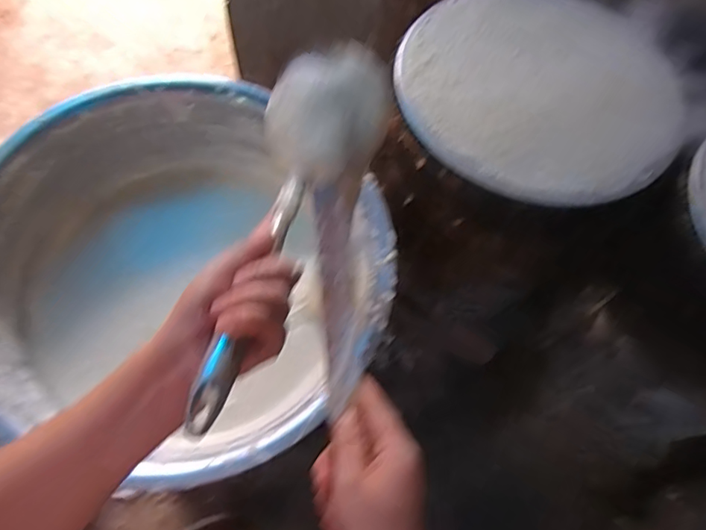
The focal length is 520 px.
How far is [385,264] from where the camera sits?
0.691m

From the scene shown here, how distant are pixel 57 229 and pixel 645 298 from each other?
86.6 centimetres

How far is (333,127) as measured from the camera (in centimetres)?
43.4

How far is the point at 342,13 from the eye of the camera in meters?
1.097

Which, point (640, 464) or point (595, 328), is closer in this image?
point (595, 328)

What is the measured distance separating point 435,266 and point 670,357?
361 mm

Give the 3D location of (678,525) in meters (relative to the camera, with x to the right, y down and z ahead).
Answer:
(0.627, 0.502, 0.992)

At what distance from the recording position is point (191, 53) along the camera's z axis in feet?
6.169

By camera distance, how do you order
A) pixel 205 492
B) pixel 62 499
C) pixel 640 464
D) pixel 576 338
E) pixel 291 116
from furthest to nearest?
1. pixel 205 492
2. pixel 640 464
3. pixel 576 338
4. pixel 291 116
5. pixel 62 499

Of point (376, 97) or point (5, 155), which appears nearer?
point (376, 97)

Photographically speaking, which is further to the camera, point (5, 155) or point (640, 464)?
point (640, 464)

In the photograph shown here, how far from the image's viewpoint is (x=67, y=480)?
0.322 meters

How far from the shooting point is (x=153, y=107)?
30.69 inches

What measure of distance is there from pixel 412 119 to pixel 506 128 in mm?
116

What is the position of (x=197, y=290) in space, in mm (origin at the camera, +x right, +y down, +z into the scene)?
(-104, 17, 342)

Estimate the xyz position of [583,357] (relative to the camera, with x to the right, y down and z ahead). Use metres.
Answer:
(0.397, 0.161, 0.893)

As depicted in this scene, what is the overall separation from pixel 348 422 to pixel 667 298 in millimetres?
521

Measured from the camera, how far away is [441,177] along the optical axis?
64.5 cm

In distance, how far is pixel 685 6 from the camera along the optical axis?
0.616 meters

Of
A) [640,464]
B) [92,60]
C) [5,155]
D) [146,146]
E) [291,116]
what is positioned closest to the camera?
[291,116]

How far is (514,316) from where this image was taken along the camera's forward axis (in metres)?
0.983

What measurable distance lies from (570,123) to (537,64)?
101 mm

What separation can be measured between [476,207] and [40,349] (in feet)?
2.041
